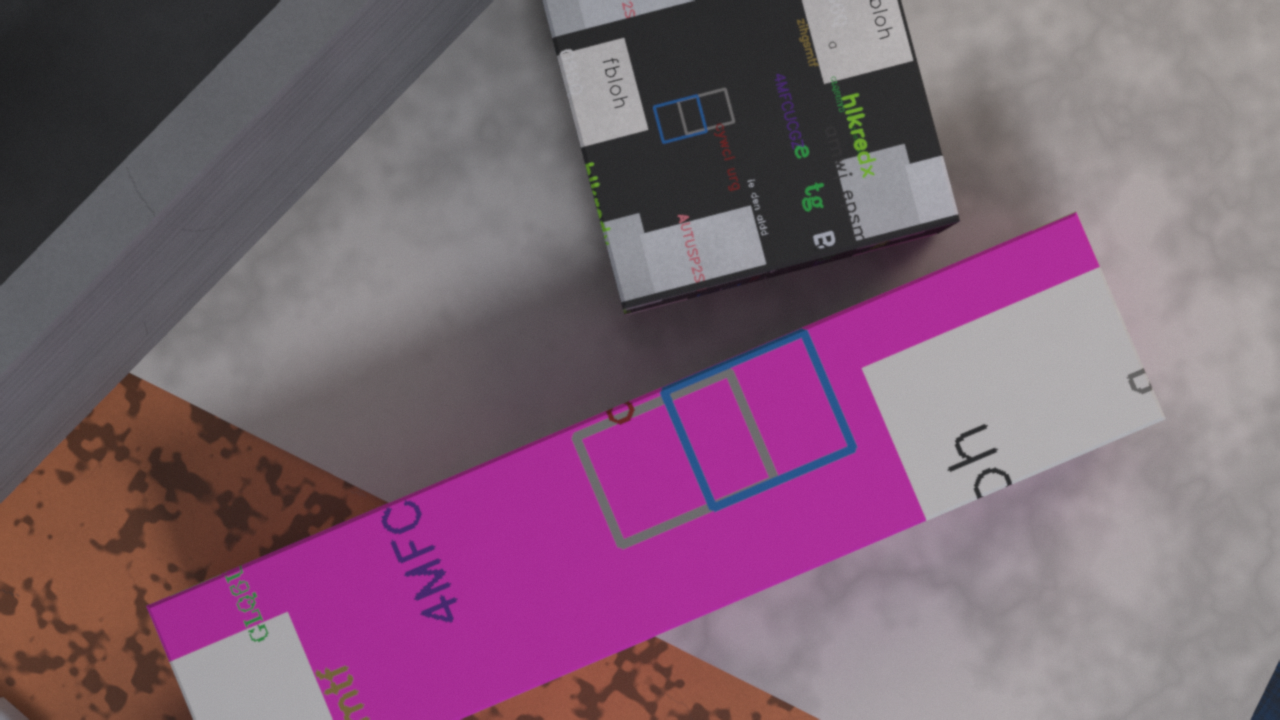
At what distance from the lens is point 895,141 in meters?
0.370

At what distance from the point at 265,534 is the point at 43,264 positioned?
96 millimetres

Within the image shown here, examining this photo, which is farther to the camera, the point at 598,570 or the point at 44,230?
the point at 44,230

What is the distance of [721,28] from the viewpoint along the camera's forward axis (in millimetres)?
371

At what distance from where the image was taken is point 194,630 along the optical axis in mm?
360

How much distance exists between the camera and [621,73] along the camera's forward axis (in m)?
0.370

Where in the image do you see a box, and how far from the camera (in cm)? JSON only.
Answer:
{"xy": [676, 499], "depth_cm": 36.0}

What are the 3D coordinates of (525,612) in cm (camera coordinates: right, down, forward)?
(-2.3, 5.1, 36.0)

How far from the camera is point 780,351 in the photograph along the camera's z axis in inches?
14.21

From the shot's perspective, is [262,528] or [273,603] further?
[262,528]

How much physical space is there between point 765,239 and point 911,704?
0.111 metres

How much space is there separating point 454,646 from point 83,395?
0.099 m

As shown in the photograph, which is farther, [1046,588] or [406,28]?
[1046,588]

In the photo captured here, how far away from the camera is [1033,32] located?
39.9 centimetres

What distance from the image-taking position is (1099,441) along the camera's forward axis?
0.360 meters

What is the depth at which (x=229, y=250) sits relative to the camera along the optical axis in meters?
0.384

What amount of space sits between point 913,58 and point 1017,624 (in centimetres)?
12.8

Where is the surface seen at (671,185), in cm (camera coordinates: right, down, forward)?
(0.7, -3.7, 37.0)
